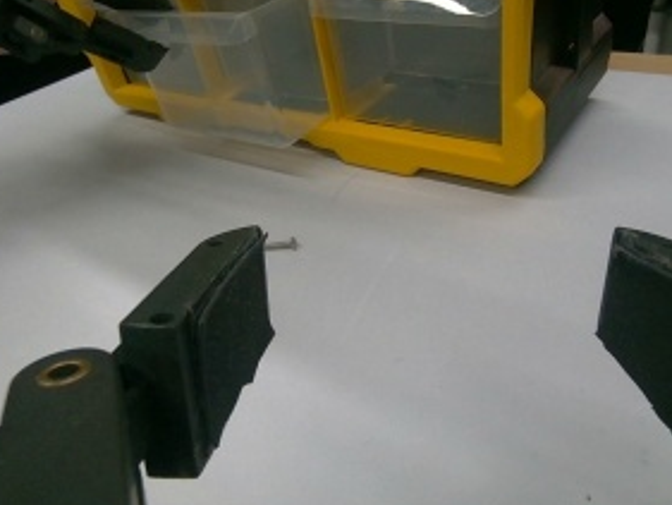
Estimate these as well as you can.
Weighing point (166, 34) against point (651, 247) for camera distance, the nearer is point (651, 247).
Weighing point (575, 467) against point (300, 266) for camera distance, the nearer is point (575, 467).
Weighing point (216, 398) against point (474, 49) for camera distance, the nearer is point (216, 398).
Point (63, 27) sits 28.2 centimeters from the camera.
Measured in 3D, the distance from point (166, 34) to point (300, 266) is 16.1 centimeters.
